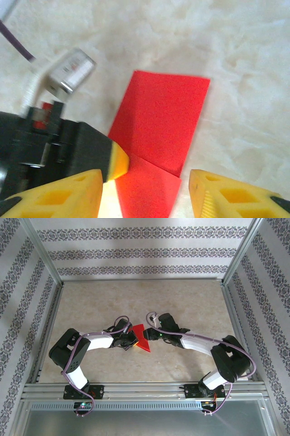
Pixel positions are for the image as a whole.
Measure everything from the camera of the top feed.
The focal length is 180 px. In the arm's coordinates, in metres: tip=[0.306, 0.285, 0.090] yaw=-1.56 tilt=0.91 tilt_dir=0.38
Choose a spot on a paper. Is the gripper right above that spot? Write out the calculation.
Paper: at (158, 120)
Going straight down, the gripper lands at: (183, 179)
Error right in the image ≈ -0.022 m
Error up in the image ≈ 0.060 m
Image right, in the arm's axes = (cos(yaw), sin(yaw)) = (cos(-1.56), sin(-1.56)) = (0.011, -1.000)
Image up, in the arm's axes = (-sin(yaw), cos(yaw)) = (1.000, 0.011)
Move = error right · image right + error up · image up = -0.022 · (0.011, -1.000) + 0.060 · (1.000, 0.011) = (0.060, 0.023) m
Target = tip + move = (0.306, 0.285) + (0.060, 0.023) = (0.366, 0.308) m
Distance to move = √(0.060² + 0.023²) = 0.064 m
Lined up (within 0.02 m)? 0.064 ≥ 0.02, so no
